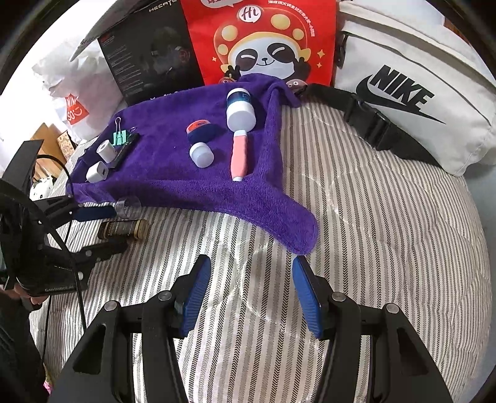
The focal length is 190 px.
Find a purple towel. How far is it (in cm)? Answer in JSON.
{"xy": [159, 171], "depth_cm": 22.0}
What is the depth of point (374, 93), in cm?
19.7
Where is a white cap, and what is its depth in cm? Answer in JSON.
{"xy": [200, 153], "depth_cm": 19.4}
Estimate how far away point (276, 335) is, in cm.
12.1
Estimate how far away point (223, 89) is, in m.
0.256
